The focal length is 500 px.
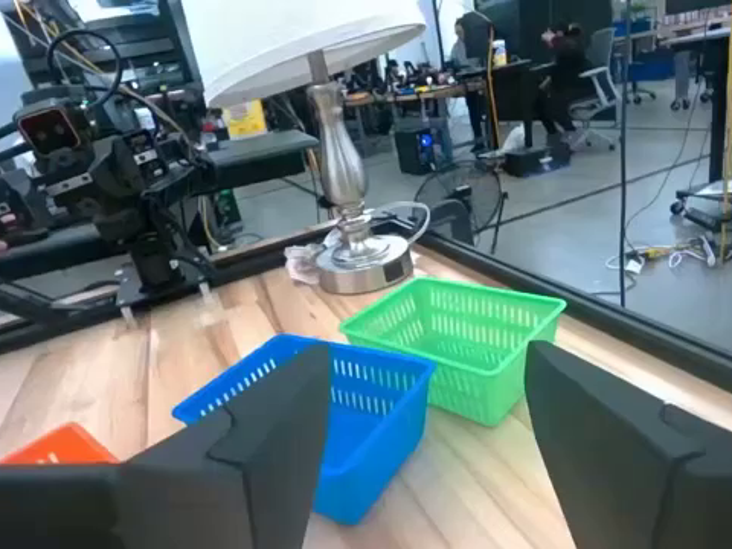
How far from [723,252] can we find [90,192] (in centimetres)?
247.1

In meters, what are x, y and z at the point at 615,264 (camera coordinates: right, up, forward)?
(1.148, 0.045, 2.212)

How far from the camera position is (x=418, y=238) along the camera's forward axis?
0.730 meters

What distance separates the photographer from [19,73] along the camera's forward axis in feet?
12.758

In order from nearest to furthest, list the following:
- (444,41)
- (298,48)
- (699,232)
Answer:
(298,48) → (699,232) → (444,41)

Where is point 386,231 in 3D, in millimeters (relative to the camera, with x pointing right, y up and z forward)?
(34, 69, 790)

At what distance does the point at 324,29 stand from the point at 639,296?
191.9 cm

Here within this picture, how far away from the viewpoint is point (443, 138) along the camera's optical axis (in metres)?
4.100

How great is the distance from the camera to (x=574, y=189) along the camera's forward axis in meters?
3.369

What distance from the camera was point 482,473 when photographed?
0.305 meters

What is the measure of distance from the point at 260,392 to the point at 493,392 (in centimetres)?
27.0

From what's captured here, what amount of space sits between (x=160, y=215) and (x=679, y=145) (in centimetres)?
399.9

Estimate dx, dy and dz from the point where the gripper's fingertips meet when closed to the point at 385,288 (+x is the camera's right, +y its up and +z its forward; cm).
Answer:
(0.9, 0.1, 49.8)

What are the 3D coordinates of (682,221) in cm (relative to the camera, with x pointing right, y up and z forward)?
(168.7, 28.0, 253.9)

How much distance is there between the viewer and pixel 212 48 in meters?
0.517

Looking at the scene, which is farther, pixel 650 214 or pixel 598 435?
pixel 650 214

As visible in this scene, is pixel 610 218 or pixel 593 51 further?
pixel 593 51

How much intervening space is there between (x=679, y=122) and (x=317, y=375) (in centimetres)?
490.0

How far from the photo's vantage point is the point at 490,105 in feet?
12.554

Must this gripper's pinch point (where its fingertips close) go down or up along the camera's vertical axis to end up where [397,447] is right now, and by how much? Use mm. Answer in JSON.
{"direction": "down", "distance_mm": 89}

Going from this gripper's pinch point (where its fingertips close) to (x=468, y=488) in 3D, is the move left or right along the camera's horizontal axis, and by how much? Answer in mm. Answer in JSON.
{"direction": "right", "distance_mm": 48}

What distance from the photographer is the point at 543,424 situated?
0.094m

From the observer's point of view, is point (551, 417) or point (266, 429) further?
point (551, 417)

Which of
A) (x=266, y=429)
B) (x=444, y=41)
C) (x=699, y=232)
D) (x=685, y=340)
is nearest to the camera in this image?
(x=266, y=429)

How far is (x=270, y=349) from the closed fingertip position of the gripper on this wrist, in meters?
0.313

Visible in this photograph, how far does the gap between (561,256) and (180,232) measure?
2.086 metres

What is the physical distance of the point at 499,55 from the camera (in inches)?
147.96
